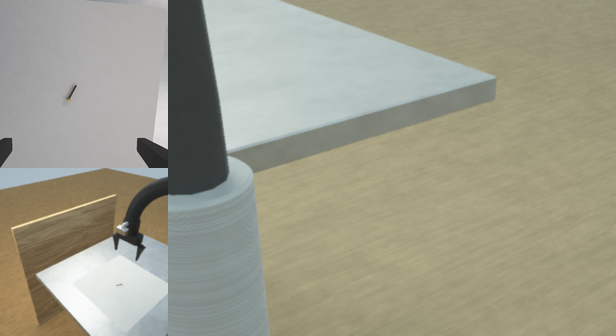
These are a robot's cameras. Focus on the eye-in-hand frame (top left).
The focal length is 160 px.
Operator: What distance is the bolt @ (71, 94) from the robot's fingertips?
Robot: 17.0 centimeters
